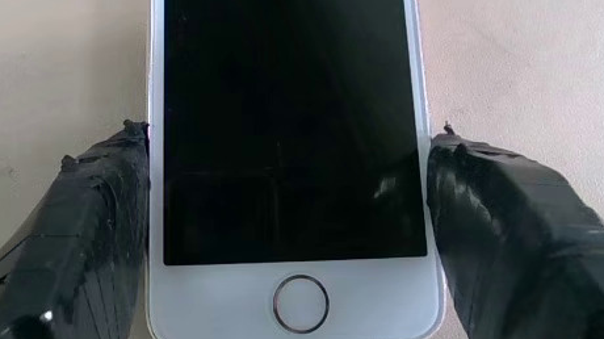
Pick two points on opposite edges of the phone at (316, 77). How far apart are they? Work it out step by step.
Real size: about 5.3 cm
Opposite edges: (149, 77), (423, 77)
Size in pixels = 423 - 149 = 274 px
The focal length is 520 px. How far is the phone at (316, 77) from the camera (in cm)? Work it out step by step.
Depth = focal length * real size / size in pixels = 520 * 5.3 / 274 = 10.1 cm
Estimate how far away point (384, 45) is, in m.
0.10
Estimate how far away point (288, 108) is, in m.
0.10
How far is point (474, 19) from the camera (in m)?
0.12
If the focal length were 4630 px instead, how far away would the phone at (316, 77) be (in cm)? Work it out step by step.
Depth = focal length * real size / size in pixels = 4630 * 5.3 / 274 = 89.6 cm
